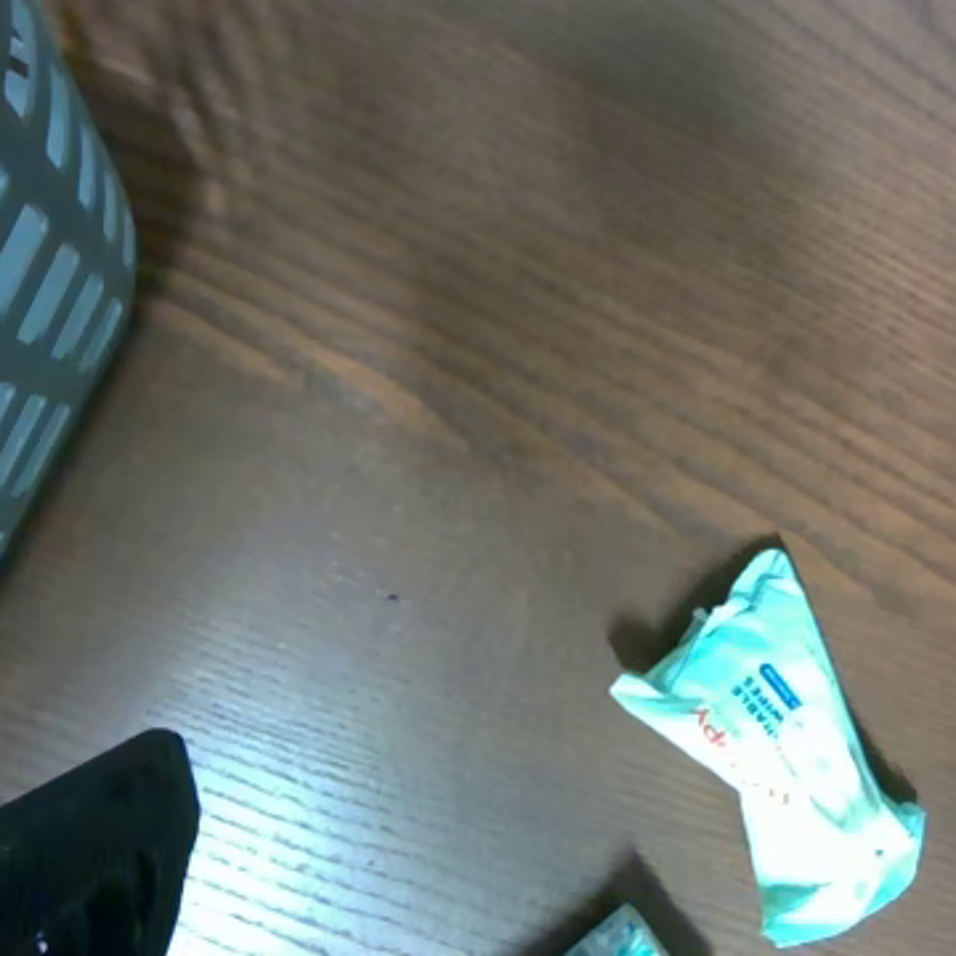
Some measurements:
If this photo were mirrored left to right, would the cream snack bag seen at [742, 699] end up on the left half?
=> yes
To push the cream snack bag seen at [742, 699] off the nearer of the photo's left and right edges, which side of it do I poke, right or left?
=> left
